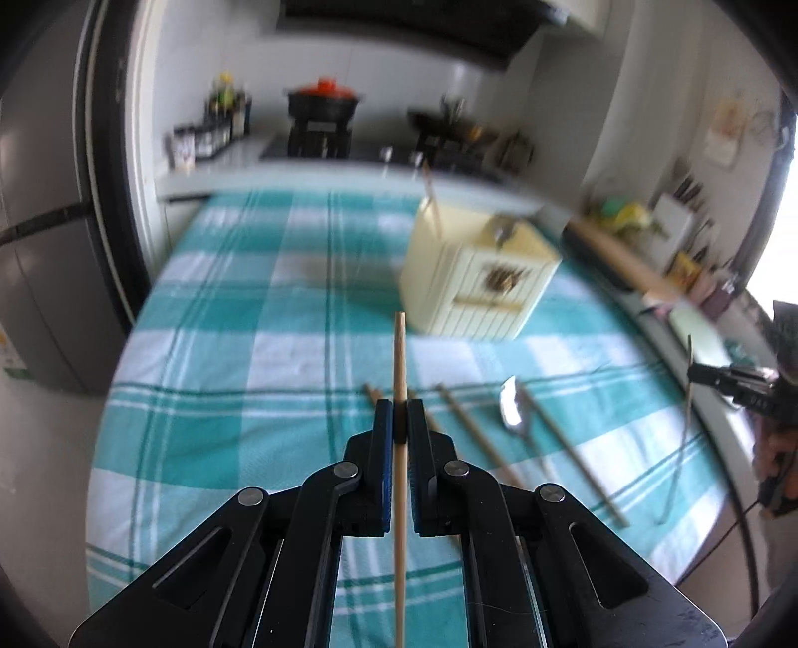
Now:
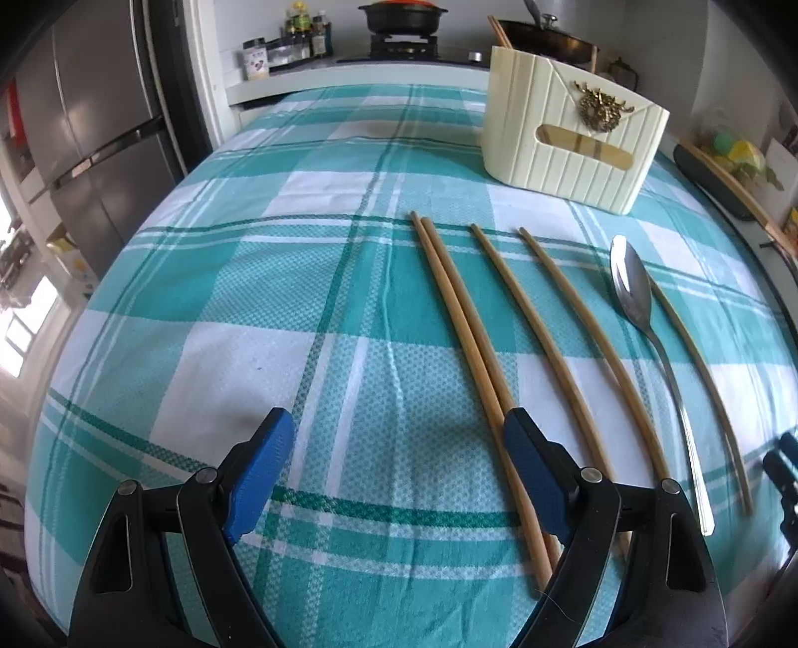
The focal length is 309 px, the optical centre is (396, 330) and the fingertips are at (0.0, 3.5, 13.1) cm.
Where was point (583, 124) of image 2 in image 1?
[487, 291]
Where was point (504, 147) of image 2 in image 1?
[425, 310]
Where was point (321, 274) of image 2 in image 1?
[319, 446]
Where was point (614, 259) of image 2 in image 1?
[503, 400]
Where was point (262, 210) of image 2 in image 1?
[245, 378]
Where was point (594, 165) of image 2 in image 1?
[493, 315]
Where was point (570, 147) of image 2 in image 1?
[475, 306]
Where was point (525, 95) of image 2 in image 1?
[446, 277]
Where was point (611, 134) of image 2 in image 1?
[508, 294]
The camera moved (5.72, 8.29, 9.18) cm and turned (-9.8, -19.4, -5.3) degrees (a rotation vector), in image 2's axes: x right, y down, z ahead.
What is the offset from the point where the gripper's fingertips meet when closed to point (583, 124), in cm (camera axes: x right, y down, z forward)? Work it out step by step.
Match in image 1: (487, 291)
Lens distortion: too large to triangulate
Depth: about 16.7 cm
Right of the camera: about 14.6 cm
Down from the camera: about -16.1 cm
Offset = (right, down, depth) - fingertips = (14.6, -16.1, 16.7) - (0.0, 3.5, 13.1) = (14.6, -19.6, 3.6) cm
Between the fingers? no
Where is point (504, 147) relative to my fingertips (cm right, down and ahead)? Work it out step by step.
Match in image 1: (425, 310)
Lens distortion: too large to triangulate
Depth: about 21.0 cm
Right of the camera: about 8.9 cm
Down from the camera: about -15.0 cm
Offset = (right, down, depth) - fingertips = (8.9, -15.0, 21.0) - (0.0, 3.5, 13.1) = (8.9, -18.5, 7.9) cm
Between the fingers? no
